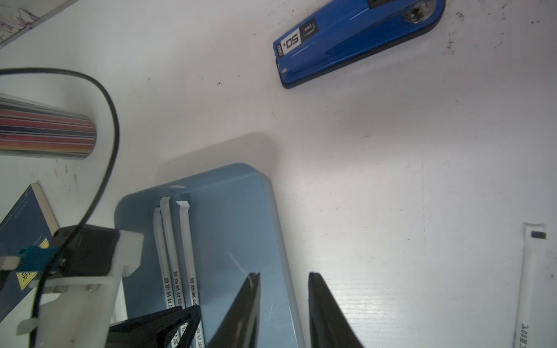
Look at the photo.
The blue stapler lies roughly 186 mm from the fingertips.
